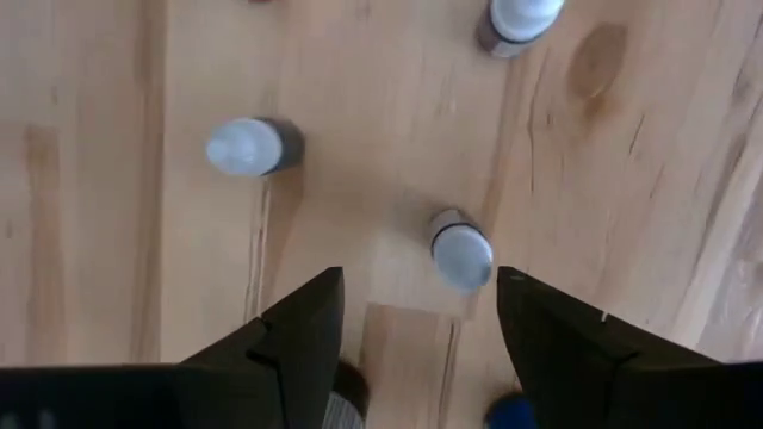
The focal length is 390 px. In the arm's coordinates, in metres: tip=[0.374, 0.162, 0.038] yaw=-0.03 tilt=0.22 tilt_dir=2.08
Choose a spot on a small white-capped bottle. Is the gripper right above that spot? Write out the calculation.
Small white-capped bottle: at (460, 253)
Going straight down, the gripper lands at: (427, 245)
Gap right in the image ≈ 0.010 m
Gap up in the image ≈ 0.006 m, ignoring height (the point only appears below the landing spot because of the viewpoint)
Image right, in the arm's axes = (cos(yaw), sin(yaw)) = (cos(-0.03), sin(-0.03)) = (1.000, -0.030)
Image up, in the arm's axes = (-sin(yaw), cos(yaw)) = (0.030, 1.000)
Move = gap right * image right + gap up * image up = 0.010 * (1.000, -0.030) + 0.006 * (0.030, 1.000) = (0.010, 0.006) m
New position = tip + move = (0.374, 0.162) + (0.010, 0.006) = (0.384, 0.168) m
Distance to move = sqrt(0.010^2 + 0.006^2) = 0.012 m
Lined up (within 0.02 m)? 0.012 < 0.02, so yes
